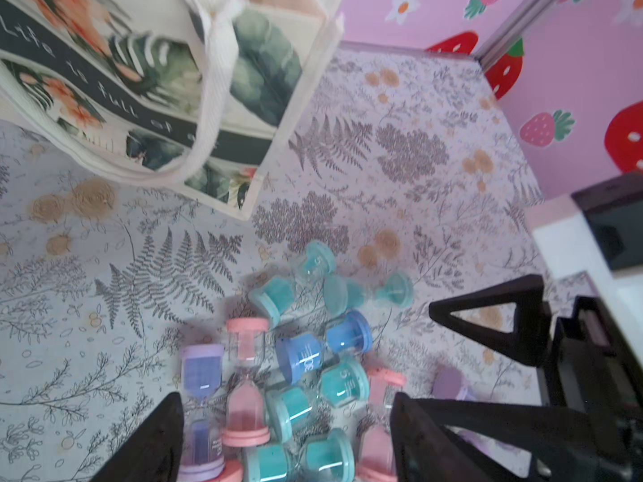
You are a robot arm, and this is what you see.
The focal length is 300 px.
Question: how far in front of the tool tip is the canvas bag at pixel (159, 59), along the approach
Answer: Around 5.6 inches

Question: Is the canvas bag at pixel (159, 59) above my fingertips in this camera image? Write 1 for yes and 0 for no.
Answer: 1

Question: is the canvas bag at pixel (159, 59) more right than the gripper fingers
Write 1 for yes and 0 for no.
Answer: 0

